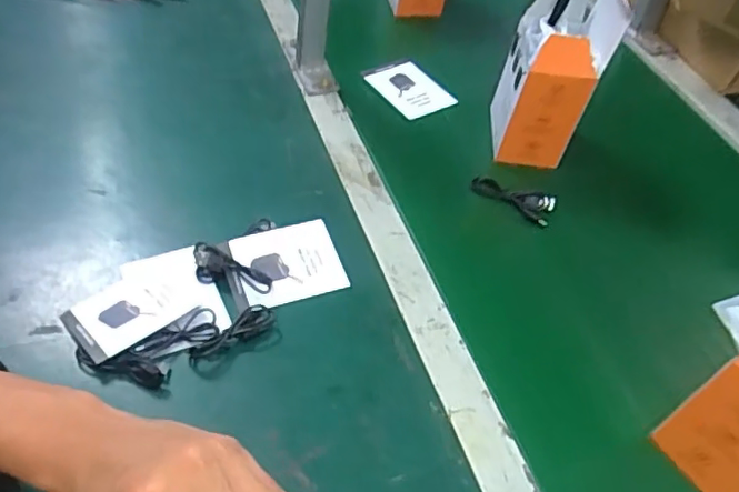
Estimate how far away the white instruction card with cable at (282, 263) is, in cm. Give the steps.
Opposite edges: (242, 279), (337, 252)
Physical size ≈ 8.6 cm
Size in the image = √((337 − 242)² + (279 − 252)²) = 99 px
Focal length ≈ 650 px
Depth = focal length × physical size / size in the image = 650 × 8.6 / 99 = 56.5 cm
